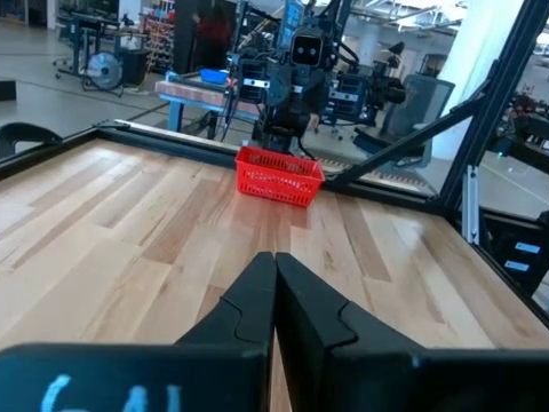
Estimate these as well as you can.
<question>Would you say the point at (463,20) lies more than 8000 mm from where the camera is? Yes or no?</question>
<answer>No.</answer>
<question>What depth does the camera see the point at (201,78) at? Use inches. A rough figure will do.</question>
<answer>67 in.</answer>
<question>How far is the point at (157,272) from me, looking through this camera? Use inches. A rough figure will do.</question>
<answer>14 in.</answer>
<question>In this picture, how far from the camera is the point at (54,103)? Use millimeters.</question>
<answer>3263 mm.</answer>
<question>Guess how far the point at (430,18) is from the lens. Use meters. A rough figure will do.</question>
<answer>3.43 m.</answer>
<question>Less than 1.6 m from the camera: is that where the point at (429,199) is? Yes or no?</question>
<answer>Yes.</answer>
